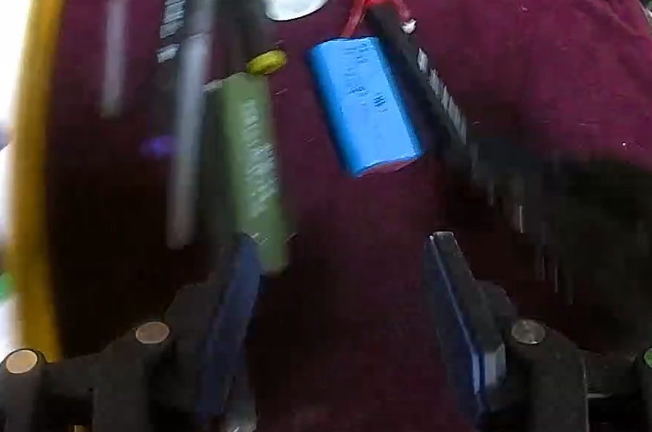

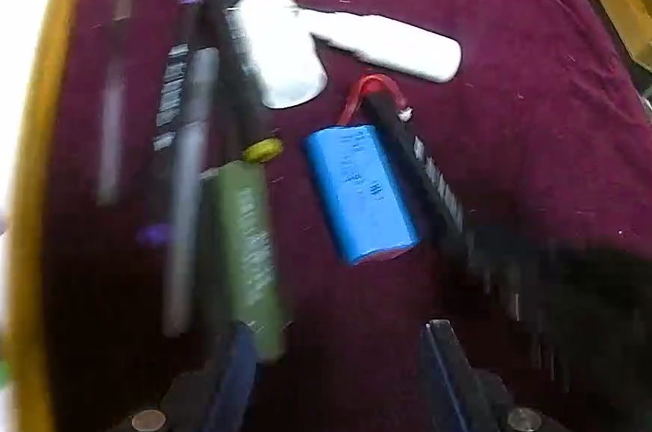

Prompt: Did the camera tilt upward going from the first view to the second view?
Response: yes

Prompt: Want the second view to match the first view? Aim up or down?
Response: down

